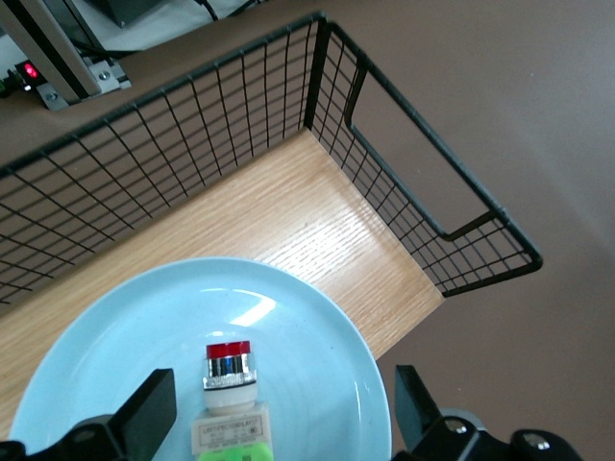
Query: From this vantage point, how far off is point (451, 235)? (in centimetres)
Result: 20.2 cm
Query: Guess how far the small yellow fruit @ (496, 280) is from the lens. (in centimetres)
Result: not found
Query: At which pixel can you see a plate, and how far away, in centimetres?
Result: (328, 385), 21.4 cm
